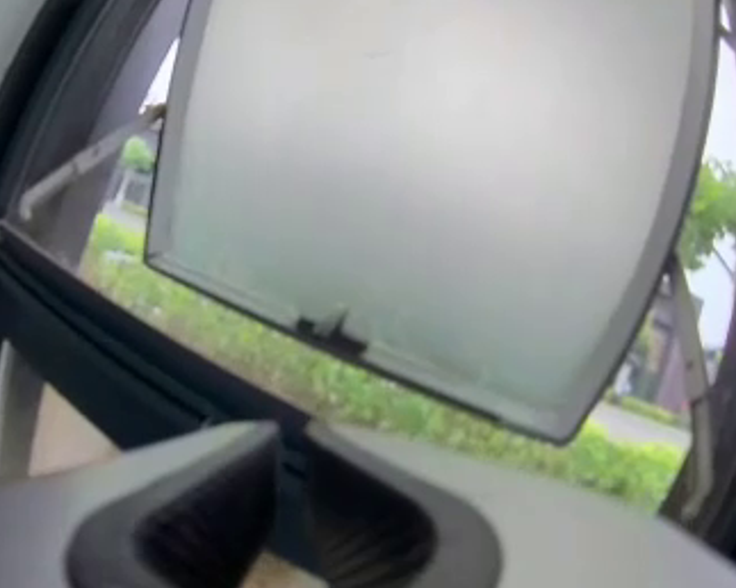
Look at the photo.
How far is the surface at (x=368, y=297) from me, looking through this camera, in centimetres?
Depth: 54.1 centimetres.
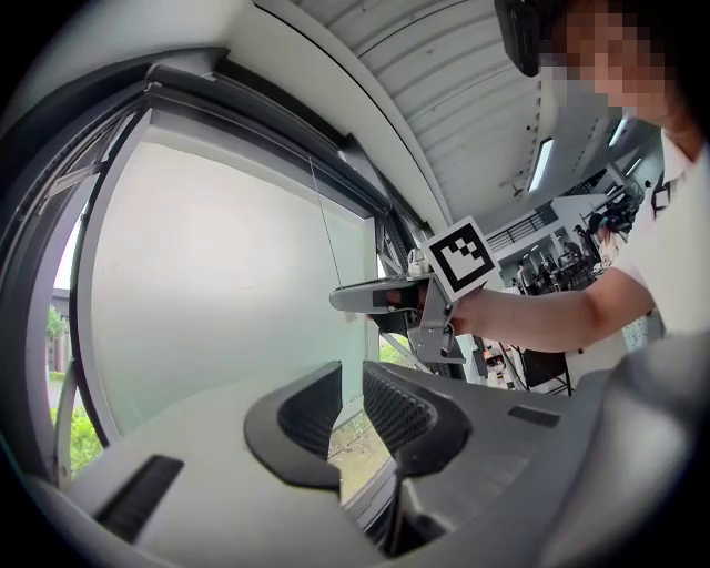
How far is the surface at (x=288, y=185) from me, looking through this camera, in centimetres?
Depth: 41.8 centimetres.
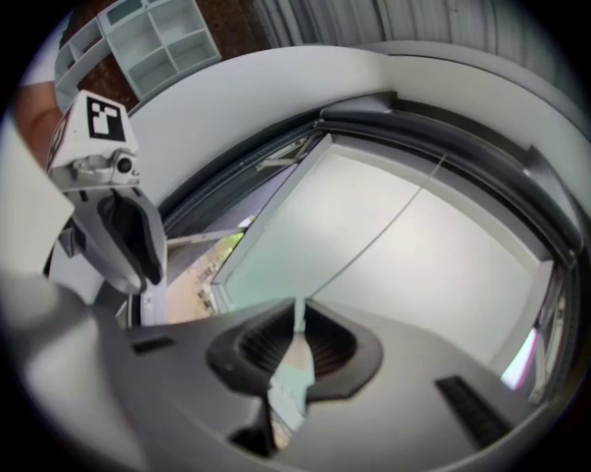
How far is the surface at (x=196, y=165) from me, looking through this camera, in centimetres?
Depth: 33.5 centimetres.
